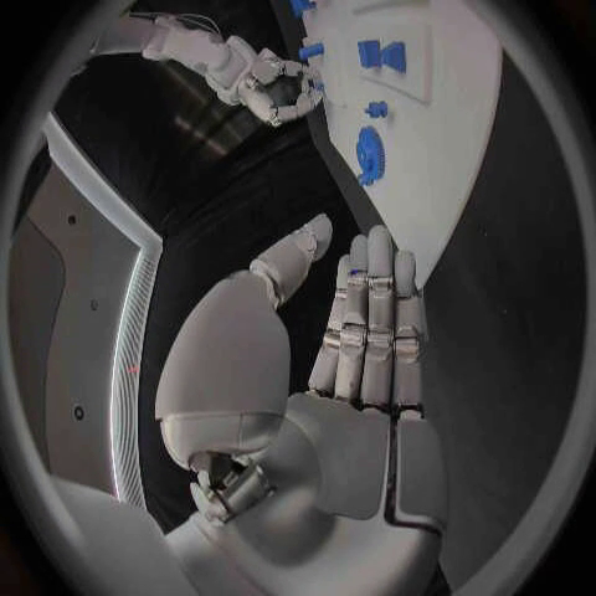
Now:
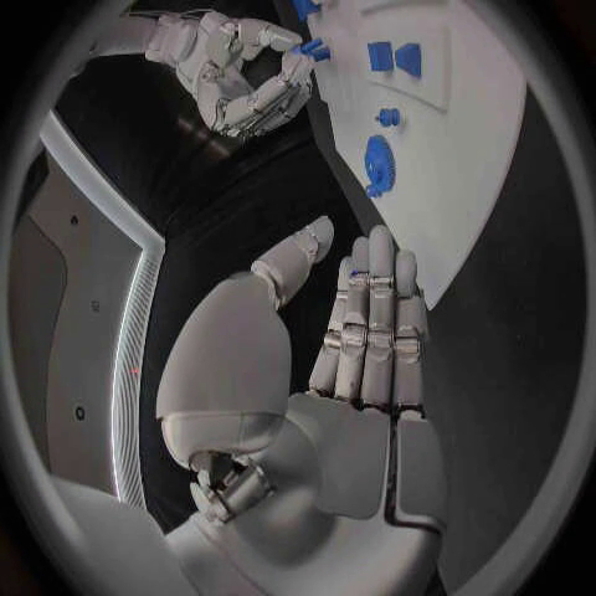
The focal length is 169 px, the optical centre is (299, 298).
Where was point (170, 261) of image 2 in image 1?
[168, 260]
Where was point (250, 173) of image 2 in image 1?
[247, 171]
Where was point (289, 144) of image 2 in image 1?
[286, 142]
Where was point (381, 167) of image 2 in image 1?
[372, 156]
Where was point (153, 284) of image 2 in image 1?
[150, 284]
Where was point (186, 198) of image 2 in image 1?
[184, 197]
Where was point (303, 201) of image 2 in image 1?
[300, 198]
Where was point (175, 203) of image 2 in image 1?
[173, 202]
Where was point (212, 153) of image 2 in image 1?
[210, 152]
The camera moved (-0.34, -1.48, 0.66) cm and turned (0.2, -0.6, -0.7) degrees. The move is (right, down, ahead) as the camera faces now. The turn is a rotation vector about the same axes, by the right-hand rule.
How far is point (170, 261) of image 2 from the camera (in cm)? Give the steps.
Same point in image 1: (168, 260)
Lens distortion: too large to triangulate
Depth ≈ 132.5 cm
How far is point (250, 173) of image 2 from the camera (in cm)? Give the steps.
Same point in image 1: (247, 171)
Lens distortion: too large to triangulate
Depth ≈ 131.7 cm
